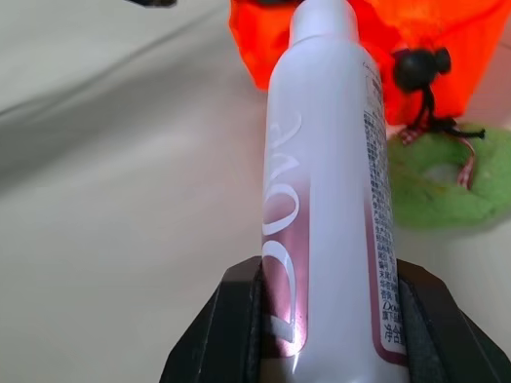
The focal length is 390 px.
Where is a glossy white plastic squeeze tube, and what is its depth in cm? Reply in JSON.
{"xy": [334, 358], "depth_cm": 6.8}
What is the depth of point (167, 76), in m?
0.24
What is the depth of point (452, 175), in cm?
17.2
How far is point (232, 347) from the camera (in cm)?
6.2
